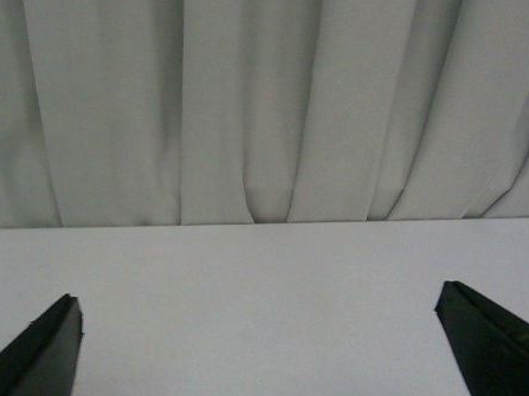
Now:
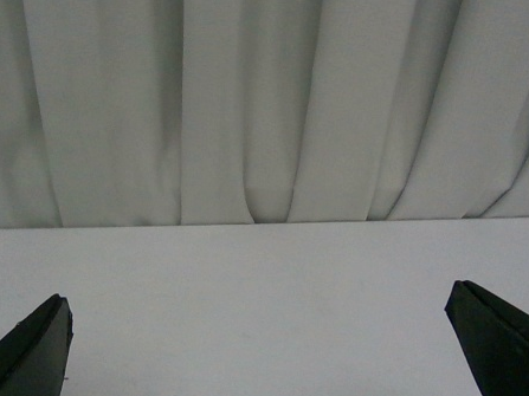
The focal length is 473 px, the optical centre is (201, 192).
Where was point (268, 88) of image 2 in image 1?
[268, 88]
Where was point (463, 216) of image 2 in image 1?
[463, 217]
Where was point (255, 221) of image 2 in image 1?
[255, 221]
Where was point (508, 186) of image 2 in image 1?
[508, 186]
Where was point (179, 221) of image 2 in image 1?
[179, 221]
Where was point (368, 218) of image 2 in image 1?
[368, 218]
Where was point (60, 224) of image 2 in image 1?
[61, 223]
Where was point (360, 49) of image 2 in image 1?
[360, 49]
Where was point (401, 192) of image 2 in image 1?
[401, 192]
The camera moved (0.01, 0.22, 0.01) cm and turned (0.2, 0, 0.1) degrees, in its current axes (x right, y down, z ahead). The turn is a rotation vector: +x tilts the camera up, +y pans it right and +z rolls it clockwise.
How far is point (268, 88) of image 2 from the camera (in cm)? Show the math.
Match in image 1: (268, 88)
Lens distortion: small
With the camera's turn undone = (268, 88) rotated by (-0.2, 0, -0.1) degrees = (268, 90)
Shift in y = 90 - 88 = 2 px, too small to triangulate
Depth: about 46.0 cm
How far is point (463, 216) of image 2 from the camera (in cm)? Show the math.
Match in image 1: (463, 217)
Lens distortion: small
With the camera's turn undone = (463, 217) rotated by (-0.2, 0, -0.1) degrees = (463, 218)
Shift in y = 218 - 216 = 2 px, too small to triangulate
Depth: about 57.5 cm
